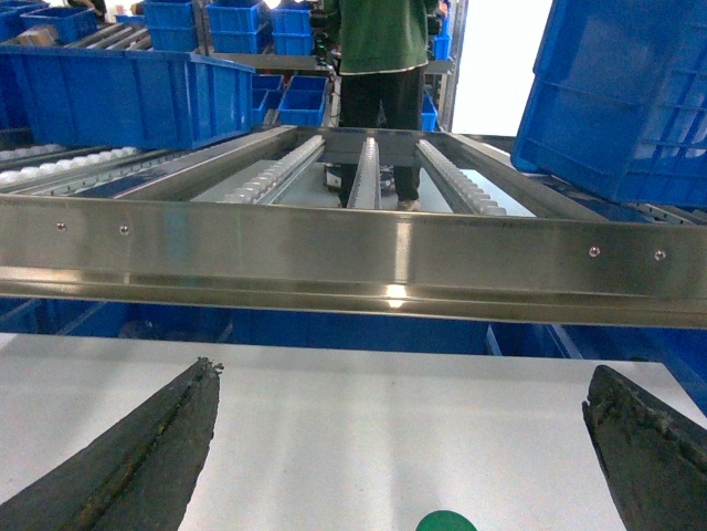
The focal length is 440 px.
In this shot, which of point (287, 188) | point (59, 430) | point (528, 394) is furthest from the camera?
point (287, 188)

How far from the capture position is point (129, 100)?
0.83 meters

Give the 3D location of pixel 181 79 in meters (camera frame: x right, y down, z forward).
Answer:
(-0.331, -0.360, 0.813)

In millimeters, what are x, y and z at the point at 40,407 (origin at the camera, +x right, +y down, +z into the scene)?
(-291, 121, 398)

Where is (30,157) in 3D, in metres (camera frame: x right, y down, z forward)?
(-0.593, -0.209, 0.789)

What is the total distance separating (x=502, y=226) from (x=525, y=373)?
17.8 cm

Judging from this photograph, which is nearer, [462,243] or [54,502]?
[54,502]

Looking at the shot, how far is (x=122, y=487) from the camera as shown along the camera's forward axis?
0.07m

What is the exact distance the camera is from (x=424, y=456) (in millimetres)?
368

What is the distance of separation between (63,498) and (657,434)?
0.314ft

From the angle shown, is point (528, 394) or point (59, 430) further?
point (528, 394)

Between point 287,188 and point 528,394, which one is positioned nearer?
point 528,394

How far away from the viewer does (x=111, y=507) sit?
2.56 inches

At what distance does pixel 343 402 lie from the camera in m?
0.42

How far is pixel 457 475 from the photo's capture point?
355mm

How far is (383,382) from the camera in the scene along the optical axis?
1.440 feet

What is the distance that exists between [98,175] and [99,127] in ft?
0.63

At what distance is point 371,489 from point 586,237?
0.27 meters

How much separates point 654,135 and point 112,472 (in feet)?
1.55

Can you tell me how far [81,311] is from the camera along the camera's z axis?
105.2 centimetres

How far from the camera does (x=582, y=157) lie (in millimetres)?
457

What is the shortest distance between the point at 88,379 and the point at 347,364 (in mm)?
253

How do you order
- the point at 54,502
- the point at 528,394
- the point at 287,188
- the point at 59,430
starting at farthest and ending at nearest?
the point at 287,188 > the point at 528,394 > the point at 59,430 > the point at 54,502
